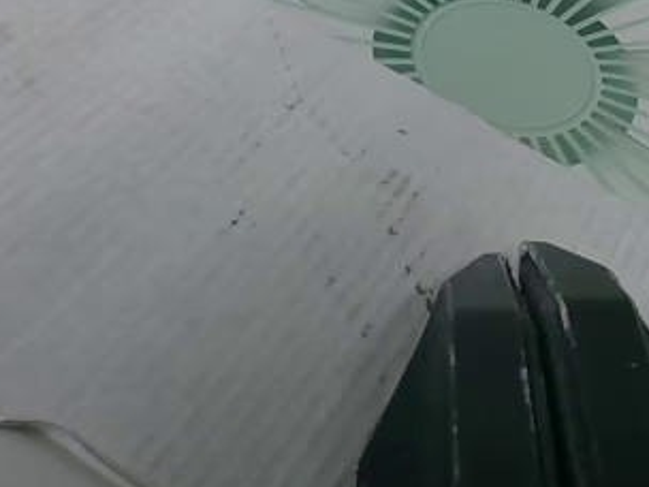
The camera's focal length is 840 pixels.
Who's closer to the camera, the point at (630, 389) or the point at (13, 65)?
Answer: point at (630, 389)
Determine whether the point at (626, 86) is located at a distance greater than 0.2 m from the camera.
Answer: No
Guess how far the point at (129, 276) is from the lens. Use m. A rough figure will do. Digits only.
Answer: 0.10
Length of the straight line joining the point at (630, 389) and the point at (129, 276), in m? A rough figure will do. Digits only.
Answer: 0.06
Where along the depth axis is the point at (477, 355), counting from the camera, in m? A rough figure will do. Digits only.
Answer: 0.08
